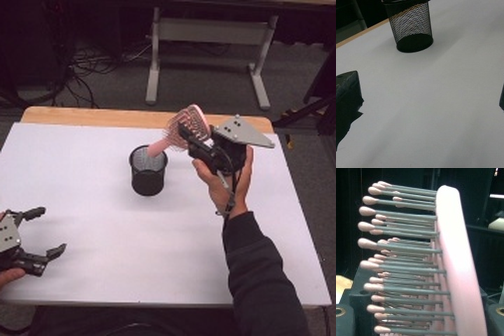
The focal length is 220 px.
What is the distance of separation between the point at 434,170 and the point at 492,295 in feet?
3.68

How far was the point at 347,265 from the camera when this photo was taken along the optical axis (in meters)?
1.51

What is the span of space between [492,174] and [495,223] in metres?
0.40

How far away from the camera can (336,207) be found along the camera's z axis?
56.22 inches

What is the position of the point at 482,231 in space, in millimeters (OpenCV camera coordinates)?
(277, -93, 1032)

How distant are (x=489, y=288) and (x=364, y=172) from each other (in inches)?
51.21

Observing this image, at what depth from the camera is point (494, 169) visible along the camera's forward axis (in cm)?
143.5

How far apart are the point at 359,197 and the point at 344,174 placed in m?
0.16

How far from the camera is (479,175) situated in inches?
66.17

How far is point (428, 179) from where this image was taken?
180.4cm

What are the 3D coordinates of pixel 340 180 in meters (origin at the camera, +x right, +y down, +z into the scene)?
(-0.521, -0.470, 1.378)

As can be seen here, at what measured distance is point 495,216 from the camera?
136.0 cm

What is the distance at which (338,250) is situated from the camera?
1.53m

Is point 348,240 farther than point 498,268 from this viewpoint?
No

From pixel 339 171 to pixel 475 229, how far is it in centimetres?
93.3

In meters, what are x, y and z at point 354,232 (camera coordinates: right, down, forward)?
(-0.444, -0.135, 1.421)

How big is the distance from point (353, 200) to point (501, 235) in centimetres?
87.9

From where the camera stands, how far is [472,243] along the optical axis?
5.661 feet

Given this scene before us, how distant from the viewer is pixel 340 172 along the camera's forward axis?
1.34 m
